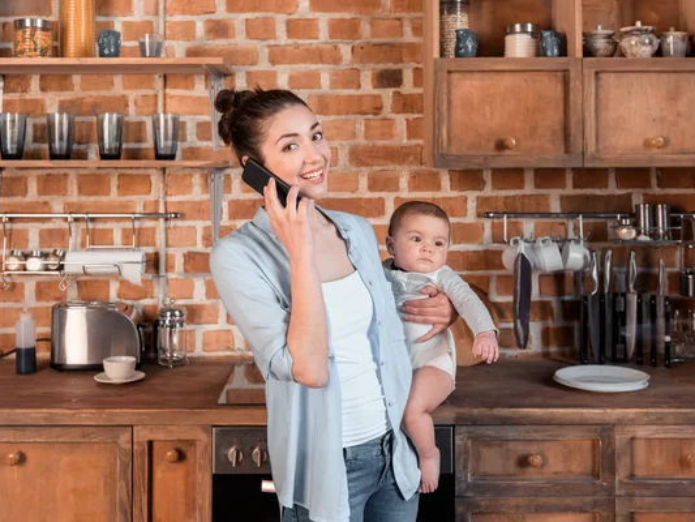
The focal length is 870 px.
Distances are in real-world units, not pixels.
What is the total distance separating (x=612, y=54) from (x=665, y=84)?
0.19 m

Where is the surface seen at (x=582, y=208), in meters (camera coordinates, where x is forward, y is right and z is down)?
(2.81, 0.76, -0.17)

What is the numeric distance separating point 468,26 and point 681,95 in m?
0.67

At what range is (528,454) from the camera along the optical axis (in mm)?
2148

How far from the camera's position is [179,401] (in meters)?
2.21

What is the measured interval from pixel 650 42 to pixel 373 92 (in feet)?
2.74

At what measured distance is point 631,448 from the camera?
7.07ft

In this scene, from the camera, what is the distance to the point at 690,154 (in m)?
2.50

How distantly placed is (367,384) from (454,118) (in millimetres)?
1046

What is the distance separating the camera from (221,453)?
2094mm

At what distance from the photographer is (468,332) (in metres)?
2.64

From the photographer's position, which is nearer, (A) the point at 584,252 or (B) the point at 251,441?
(B) the point at 251,441

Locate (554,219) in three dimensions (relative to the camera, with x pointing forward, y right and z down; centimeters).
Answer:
(281, 67, -13)

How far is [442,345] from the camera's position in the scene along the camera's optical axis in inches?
84.5

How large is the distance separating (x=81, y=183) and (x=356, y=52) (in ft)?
3.19

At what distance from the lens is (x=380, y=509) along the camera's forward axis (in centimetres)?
178

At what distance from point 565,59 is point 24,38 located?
5.18 ft

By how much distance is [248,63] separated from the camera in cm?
275

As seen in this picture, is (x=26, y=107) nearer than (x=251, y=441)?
No

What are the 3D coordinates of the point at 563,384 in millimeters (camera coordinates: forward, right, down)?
(2349, 585, 333)

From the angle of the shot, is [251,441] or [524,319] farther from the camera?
[524,319]
